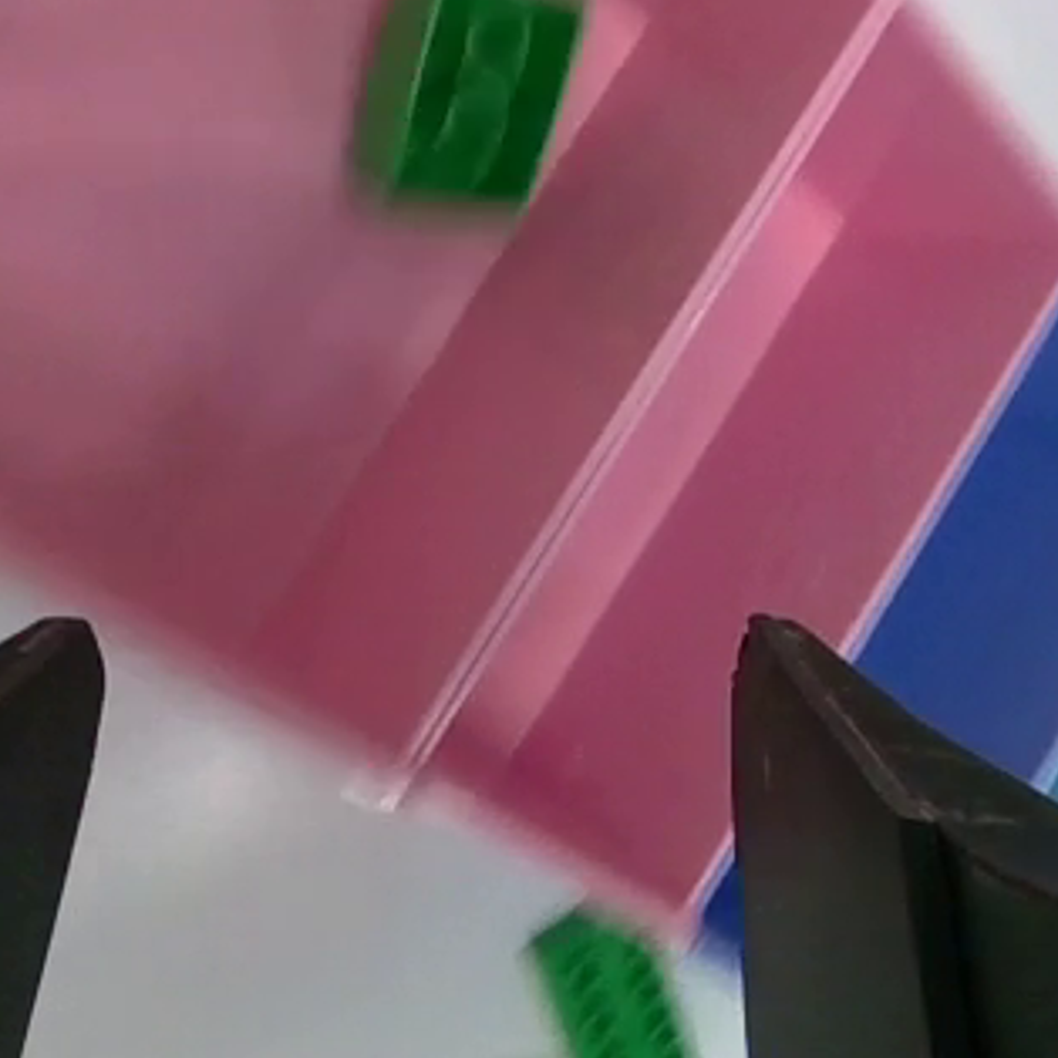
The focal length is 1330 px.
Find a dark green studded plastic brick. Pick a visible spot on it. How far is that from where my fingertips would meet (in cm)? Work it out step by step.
Where the fingertips would meet: at (367, 659), depth ≈ 14.9 cm
Dark green studded plastic brick: at (473, 79), depth ≈ 23.9 cm
Forward = object depth − fingertip depth = 23.9 − 14.9 = 9.0 cm
Right of the fingertips ≈ 1.5 cm
Down from the fingertips ≈ -9.5 cm
Straight-line distance = √(forward² + right² + down²) = √(9.0² + 1.5² + (-9.5)²) = 13.2 cm
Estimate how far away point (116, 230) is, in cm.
24.5
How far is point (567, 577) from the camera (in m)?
0.31
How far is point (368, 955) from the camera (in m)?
0.31
